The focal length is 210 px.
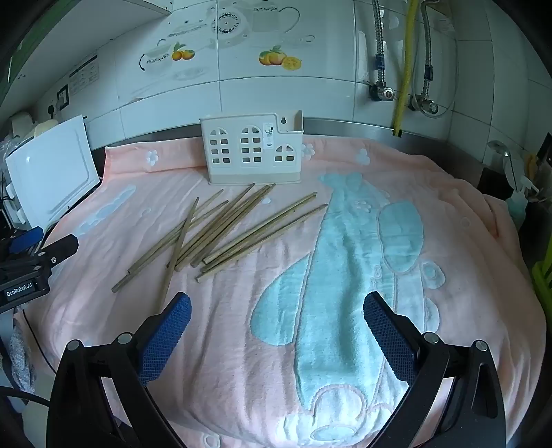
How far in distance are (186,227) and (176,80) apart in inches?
16.34

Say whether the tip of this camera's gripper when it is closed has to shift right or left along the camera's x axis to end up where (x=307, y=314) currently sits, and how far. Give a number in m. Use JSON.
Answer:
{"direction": "right", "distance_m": 0.031}

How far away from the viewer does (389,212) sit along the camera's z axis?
1.094 ft

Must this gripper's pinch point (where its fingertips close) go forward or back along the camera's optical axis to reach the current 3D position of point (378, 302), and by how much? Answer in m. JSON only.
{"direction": "back", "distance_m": 0.039}

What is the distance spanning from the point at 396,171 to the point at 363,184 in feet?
0.40

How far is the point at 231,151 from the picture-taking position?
376 millimetres

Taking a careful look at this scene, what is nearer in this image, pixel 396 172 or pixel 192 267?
pixel 192 267

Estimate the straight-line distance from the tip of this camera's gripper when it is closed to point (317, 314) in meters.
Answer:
0.09

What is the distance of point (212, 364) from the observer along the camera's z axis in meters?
0.15

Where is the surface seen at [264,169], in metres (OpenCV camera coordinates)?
(-0.020, -0.125, 0.397)

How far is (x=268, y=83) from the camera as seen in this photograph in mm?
413

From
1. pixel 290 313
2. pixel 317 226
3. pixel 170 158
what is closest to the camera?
pixel 290 313

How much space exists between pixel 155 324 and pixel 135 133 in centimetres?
64.7

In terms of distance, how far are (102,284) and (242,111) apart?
1.553ft

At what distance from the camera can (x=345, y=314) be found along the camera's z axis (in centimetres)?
19.2

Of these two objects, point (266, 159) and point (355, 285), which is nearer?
point (355, 285)

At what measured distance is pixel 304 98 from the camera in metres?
0.43

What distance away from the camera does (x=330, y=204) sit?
355 millimetres

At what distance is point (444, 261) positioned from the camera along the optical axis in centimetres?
23.3

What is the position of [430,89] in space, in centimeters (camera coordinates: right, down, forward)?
(39.4, -36.9, 33.4)

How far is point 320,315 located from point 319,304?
0.54 inches

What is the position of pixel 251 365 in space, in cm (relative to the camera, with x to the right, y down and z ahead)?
(-2.0, 11.1, 15.5)

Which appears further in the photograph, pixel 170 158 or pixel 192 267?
pixel 170 158

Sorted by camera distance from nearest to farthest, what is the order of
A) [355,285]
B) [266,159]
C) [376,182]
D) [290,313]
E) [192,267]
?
[290,313] < [355,285] < [192,267] < [266,159] < [376,182]

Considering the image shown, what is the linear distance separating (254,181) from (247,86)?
253mm

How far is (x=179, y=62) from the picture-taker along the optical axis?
0.36 metres

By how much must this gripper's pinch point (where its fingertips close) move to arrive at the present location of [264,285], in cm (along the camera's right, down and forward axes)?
(-1.2, 1.8, 9.6)
